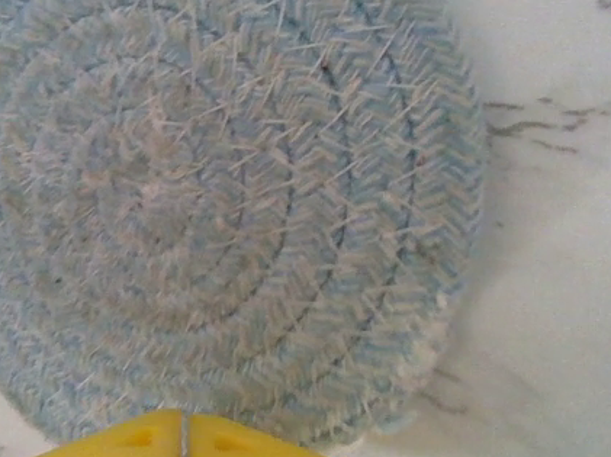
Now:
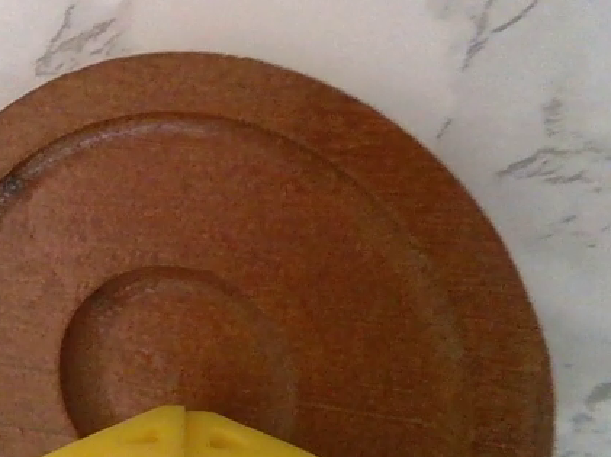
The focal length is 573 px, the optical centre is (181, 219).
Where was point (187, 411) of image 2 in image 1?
moved
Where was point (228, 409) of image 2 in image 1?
moved
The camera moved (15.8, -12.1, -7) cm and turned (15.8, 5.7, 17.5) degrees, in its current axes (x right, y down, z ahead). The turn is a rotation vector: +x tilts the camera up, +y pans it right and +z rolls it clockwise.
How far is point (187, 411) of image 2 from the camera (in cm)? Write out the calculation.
Match in image 1: it moved, so can't triangulate
Depth by eye ≈ 9.1 cm
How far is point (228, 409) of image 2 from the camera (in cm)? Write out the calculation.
Match in image 1: it moved, so can't triangulate
Depth by eye ≈ 9.2 cm
